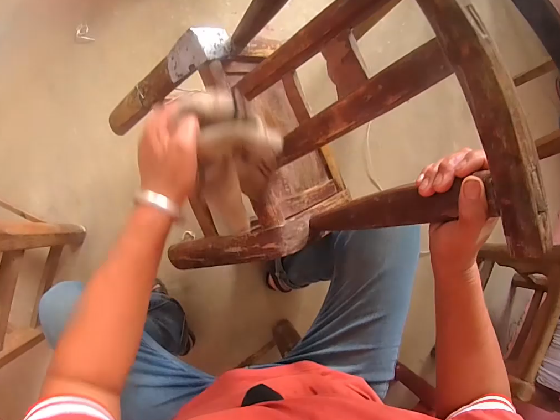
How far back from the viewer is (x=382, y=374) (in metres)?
0.475

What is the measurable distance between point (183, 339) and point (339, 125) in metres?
0.607

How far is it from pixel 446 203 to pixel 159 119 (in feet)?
0.968

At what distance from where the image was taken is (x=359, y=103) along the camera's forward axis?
30.0 centimetres

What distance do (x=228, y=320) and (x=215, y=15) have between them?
90.1 cm

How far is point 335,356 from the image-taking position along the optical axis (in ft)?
1.577

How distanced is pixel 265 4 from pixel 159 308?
61.7 centimetres

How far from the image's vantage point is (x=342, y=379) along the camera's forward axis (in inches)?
17.30

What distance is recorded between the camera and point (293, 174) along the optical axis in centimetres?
58.1

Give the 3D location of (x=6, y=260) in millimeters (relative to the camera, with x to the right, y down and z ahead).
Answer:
(-469, 91, 443)

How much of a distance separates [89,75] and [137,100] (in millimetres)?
387

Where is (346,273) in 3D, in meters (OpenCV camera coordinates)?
(0.105, 0.097, 0.515)

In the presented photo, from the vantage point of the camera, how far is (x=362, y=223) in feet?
1.369

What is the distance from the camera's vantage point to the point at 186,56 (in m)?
0.487

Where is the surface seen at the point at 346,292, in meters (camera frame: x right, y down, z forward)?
(0.104, 0.125, 0.503)

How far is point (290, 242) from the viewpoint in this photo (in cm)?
50.5

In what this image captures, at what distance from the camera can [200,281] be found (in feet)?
2.788

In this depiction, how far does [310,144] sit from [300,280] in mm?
422
